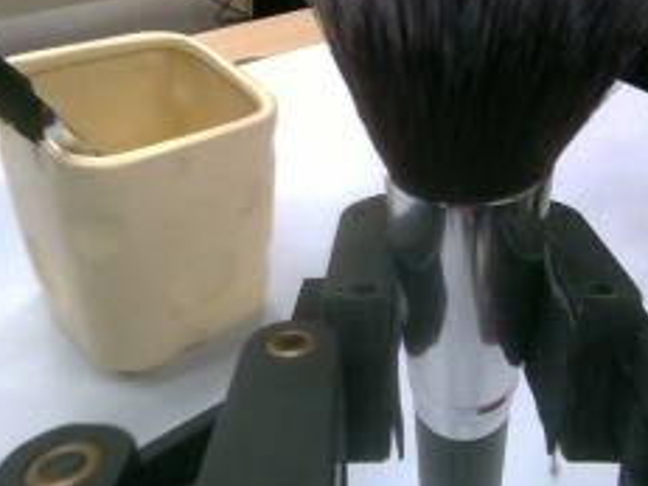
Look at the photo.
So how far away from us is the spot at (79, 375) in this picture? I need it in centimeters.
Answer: 26.1 cm
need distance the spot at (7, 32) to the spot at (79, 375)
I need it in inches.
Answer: 60.6 in
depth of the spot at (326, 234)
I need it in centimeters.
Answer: 33.8 cm
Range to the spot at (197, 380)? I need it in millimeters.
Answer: 264 mm
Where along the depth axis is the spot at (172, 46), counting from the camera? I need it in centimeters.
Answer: 25.8 cm
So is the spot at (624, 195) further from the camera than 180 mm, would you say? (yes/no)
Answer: yes
